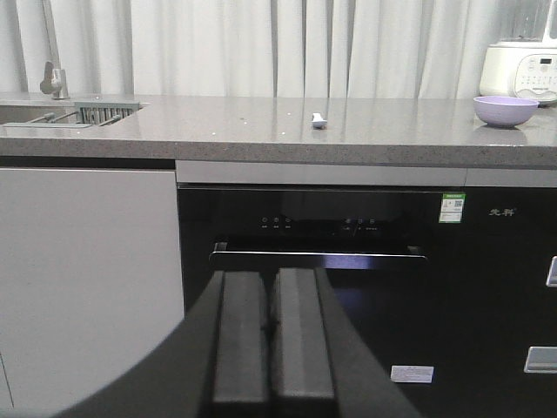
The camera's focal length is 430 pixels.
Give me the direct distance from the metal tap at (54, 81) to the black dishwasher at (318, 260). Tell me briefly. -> ~96 centimetres
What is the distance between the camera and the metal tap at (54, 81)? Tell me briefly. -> Close to 129 centimetres.
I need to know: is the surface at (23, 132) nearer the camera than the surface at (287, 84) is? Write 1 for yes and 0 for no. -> 1
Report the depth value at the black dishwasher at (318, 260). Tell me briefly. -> Depth: 90 centimetres.
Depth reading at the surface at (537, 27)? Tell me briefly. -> Around 126 centimetres.
